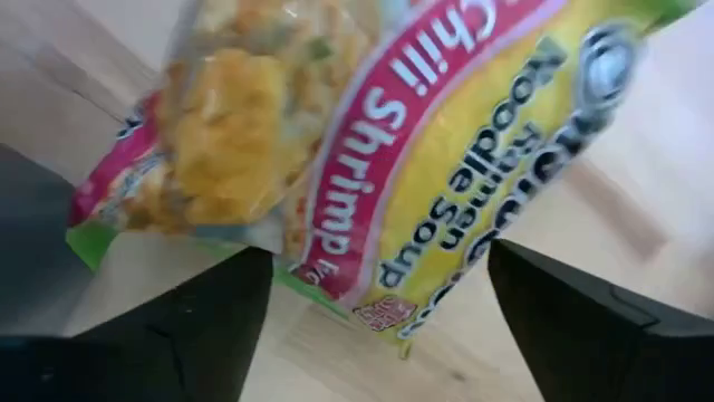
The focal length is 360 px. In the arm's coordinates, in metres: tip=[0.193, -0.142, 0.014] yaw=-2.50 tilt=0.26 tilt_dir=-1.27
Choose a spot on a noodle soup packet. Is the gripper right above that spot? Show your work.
Noodle soup packet: at (446, 134)
Going straight down, the gripper lands at: (390, 260)
Offset right in the image ~ 0.006 m
Offset up in the image ~ 0.036 m
Image right, in the arm's axes = (cos(yaw), sin(yaw)) = (cos(-2.50), sin(-2.50)) = (-0.801, -0.598)
Image up, in the arm's axes = (-sin(yaw), cos(yaw)) = (0.598, -0.801)
Move = offset right * image right + offset up * image up = 0.006 * (-0.801, -0.598) + 0.036 * (0.598, -0.801) = (0.017, -0.032) m
New position = tip + move = (0.193, -0.142) + (0.017, -0.032) = (0.210, -0.174) m
Length of the move = sqrt(0.017**2 + (-0.032)**2) = 0.036 m
Lined up (within 0.02 m)? 0.036 >= 0.02, so no
